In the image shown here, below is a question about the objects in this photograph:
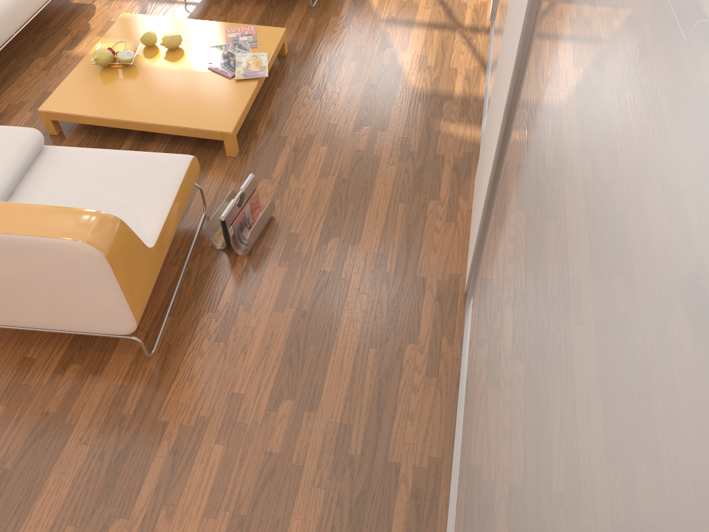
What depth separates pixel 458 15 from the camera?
3948 mm

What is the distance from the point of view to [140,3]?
4.06 meters

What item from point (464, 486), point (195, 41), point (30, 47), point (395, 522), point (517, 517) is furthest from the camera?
point (30, 47)

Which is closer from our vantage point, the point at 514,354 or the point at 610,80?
the point at 610,80

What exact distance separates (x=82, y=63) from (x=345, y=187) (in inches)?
65.0

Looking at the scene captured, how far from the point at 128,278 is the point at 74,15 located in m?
2.81

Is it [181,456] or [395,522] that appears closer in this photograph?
[395,522]

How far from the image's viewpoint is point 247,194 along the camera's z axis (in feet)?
8.50

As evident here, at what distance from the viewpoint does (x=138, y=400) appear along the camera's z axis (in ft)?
7.06

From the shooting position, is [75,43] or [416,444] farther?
[75,43]

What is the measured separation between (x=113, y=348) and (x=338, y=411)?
884mm

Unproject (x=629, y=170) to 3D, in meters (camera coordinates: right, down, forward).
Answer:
(0.25, -0.09, 0.57)

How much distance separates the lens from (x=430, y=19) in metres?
3.92

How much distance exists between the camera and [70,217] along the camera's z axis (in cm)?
181

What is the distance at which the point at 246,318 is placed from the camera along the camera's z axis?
2.39 metres

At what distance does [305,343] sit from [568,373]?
1.68 metres

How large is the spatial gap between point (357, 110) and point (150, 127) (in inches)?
41.7

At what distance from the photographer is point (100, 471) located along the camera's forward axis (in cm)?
199

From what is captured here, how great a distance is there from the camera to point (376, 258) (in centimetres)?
259

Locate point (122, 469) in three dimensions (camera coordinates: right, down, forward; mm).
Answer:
(-751, 659, 1992)

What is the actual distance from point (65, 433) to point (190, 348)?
19.7 inches

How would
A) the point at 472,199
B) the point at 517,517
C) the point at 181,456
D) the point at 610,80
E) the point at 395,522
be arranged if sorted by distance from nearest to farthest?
the point at 610,80, the point at 517,517, the point at 395,522, the point at 181,456, the point at 472,199

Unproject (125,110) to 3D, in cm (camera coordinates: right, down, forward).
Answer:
(-113, -76, 302)
